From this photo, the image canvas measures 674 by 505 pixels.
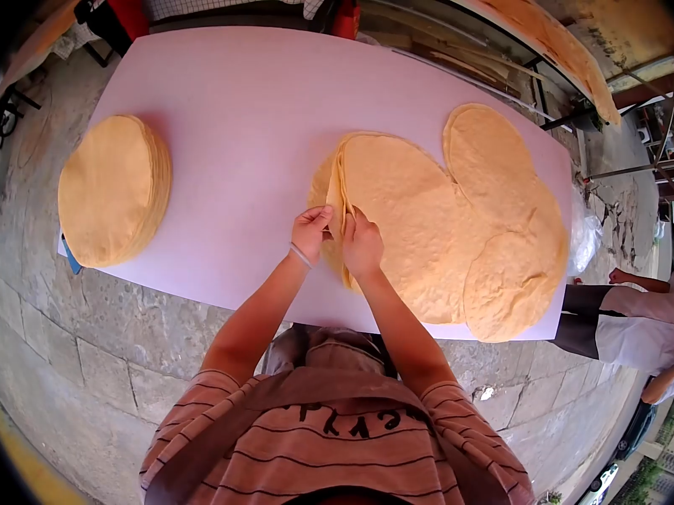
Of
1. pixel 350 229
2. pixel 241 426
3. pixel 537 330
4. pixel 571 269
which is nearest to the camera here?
pixel 241 426

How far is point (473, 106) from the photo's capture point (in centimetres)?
62.7

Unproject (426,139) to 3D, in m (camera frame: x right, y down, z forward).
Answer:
(0.234, -0.303, 0.614)

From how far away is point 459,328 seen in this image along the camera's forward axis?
0.625m

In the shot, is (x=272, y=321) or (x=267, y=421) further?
(x=272, y=321)

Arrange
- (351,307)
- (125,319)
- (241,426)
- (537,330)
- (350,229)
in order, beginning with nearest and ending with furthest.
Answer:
(241,426)
(350,229)
(351,307)
(537,330)
(125,319)

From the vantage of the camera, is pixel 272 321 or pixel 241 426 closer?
pixel 241 426

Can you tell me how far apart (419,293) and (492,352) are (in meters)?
1.360

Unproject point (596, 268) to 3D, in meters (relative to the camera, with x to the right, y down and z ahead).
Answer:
(2.654, 0.164, 1.640)

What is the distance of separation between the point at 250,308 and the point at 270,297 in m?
0.038

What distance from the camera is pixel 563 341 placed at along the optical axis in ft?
3.158

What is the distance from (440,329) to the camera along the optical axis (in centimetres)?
60.7

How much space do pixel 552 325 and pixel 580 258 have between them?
71.9cm

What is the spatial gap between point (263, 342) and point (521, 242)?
744mm

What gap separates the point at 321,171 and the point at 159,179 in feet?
1.249

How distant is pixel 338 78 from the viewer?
59.0 cm

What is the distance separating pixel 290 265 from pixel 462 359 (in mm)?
1518

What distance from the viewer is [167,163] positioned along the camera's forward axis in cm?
49.5

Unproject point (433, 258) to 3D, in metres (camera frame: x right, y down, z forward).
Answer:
(0.229, 0.014, 0.592)

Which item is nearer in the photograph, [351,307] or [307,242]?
[307,242]

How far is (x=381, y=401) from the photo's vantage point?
0.260m

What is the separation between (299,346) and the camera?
519 mm

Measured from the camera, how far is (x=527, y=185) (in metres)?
0.656
